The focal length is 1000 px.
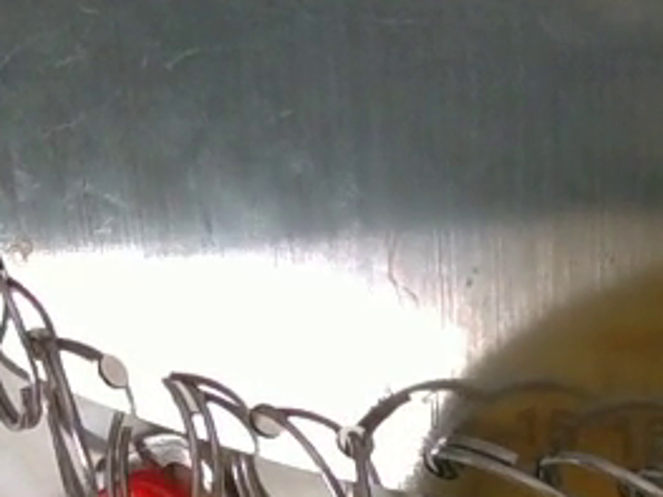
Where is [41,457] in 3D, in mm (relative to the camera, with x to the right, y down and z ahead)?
(-38, 28, 133)

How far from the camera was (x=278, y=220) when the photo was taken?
10.1 cm

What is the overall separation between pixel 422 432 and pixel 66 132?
0.050 metres

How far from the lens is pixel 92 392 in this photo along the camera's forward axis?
121 millimetres

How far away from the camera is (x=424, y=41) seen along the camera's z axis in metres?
0.091

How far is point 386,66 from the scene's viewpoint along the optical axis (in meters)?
0.093

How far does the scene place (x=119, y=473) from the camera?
124 mm

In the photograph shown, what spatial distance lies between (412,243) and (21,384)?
5.9cm

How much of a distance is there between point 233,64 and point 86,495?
6.2 cm

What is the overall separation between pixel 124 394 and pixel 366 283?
0.118 ft

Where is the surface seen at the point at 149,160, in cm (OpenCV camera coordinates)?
(-1.9, -0.9, 10.5)

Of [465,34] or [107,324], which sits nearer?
[465,34]

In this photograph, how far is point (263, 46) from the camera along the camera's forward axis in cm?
9.7

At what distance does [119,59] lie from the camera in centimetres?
10.3

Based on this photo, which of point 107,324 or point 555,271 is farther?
point 107,324

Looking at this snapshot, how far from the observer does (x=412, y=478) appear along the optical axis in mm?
105

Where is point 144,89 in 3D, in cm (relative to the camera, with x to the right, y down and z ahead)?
(-1.9, -1.6, 10.3)

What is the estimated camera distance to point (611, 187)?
8.9cm

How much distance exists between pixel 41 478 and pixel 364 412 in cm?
5.4

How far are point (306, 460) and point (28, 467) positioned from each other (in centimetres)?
4.6
